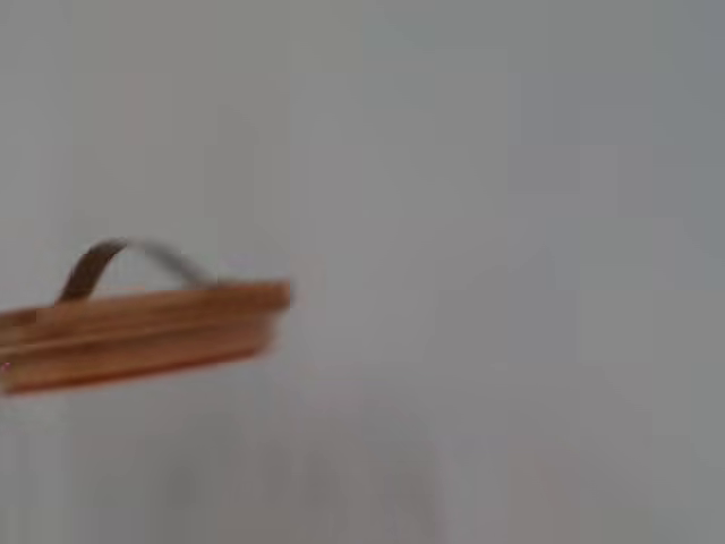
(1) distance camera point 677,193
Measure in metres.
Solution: 0.271m
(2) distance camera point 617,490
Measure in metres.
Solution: 0.278m
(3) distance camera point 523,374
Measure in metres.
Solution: 0.294m
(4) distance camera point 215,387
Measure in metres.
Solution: 0.319m
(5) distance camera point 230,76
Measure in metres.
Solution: 0.329m
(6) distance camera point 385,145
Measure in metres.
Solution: 0.312m
